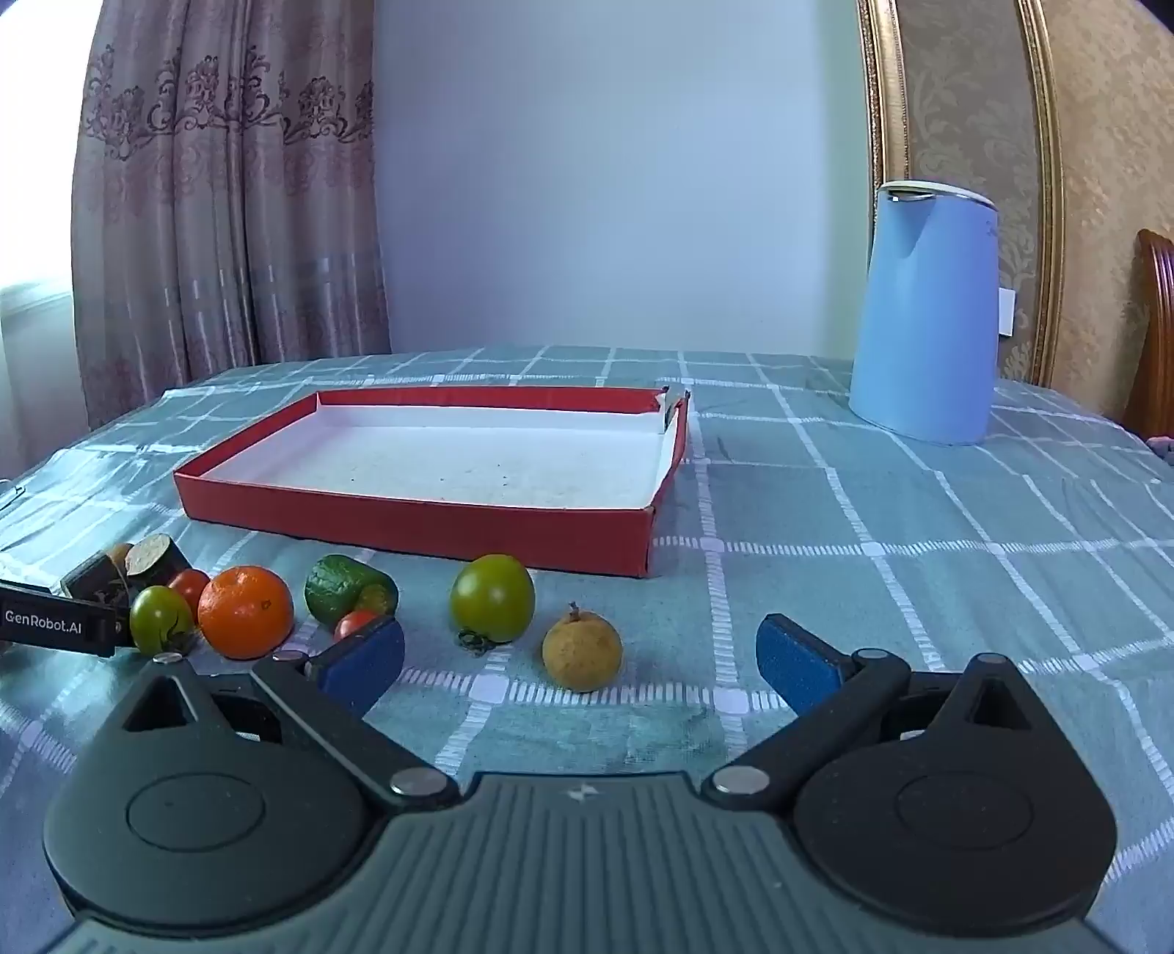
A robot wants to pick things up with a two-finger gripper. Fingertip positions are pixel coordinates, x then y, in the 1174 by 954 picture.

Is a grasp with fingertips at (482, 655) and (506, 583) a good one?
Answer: Yes

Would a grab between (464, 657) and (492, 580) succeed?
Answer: Yes

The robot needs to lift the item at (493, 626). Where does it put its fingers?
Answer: [[446, 661], [556, 586]]

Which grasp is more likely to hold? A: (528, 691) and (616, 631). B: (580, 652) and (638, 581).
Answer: A

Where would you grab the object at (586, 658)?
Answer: [[514, 666], [649, 663]]

